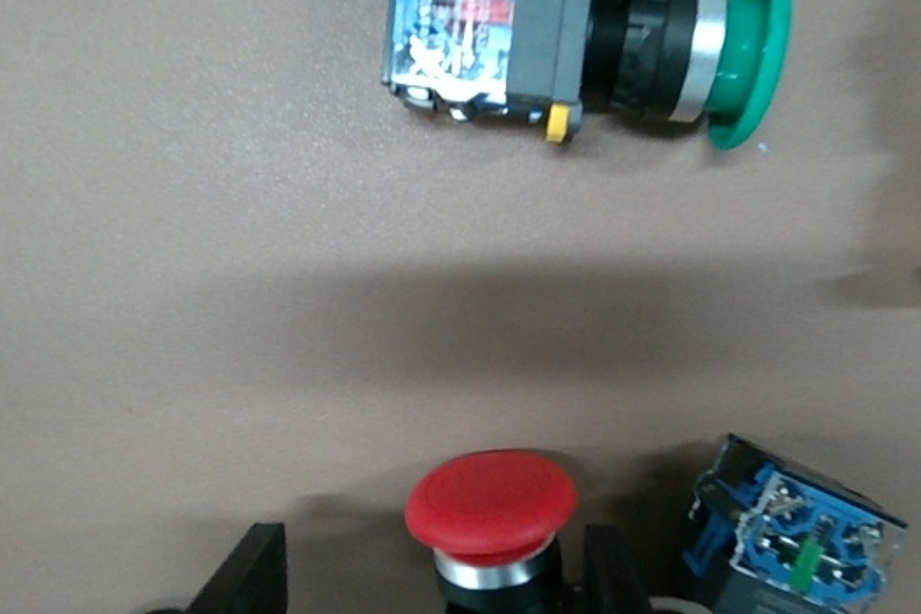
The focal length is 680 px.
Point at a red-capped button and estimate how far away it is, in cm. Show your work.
Pixel: (484, 508)
Opposite edges: (407, 519), (577, 498)
Size in the image = sqrt((577 - 407)^2 + (519 - 498)^2) = 171 px
Real size: about 3.9 cm
Depth = focal length * real size / size in the image = 680 * 3.9 / 171 = 15.5 cm
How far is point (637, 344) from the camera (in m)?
0.172
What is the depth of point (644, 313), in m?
0.171
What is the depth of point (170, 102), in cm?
16.1
